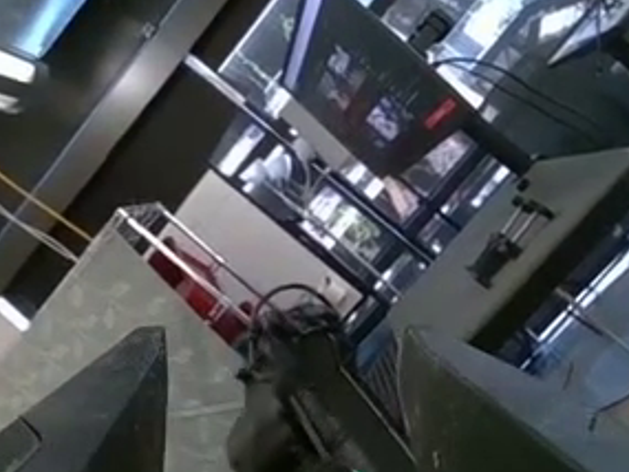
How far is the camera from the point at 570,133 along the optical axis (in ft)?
10.411

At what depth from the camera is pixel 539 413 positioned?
0.077m

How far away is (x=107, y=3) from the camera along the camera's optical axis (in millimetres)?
3390

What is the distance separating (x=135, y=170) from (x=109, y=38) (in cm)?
66.1

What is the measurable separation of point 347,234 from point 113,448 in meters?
3.468

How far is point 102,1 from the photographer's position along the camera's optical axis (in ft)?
11.122

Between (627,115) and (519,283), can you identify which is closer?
(519,283)

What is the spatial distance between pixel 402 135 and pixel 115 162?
251.1 cm

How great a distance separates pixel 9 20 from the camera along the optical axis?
9.555 feet

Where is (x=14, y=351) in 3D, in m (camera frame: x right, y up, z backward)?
(-1.015, -0.392, -2.308)

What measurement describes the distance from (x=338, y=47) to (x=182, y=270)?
4.333 ft

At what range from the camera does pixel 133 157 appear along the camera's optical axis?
11.392 ft

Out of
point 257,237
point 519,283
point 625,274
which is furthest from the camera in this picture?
point 625,274

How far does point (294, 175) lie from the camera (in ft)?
11.516

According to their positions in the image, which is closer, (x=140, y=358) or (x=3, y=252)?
(x=140, y=358)

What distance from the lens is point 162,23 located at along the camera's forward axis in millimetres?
3380

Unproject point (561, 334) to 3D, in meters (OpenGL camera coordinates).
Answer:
(1.082, -0.435, -3.328)

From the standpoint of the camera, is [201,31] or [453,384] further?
[201,31]

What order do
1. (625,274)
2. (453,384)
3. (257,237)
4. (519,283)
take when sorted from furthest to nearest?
(625,274) > (257,237) > (519,283) > (453,384)

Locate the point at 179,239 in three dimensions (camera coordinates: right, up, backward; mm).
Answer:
(-499, -11, -2589)

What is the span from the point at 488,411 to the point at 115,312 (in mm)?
2305

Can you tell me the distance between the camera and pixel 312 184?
3516mm

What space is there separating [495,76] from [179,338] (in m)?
2.050
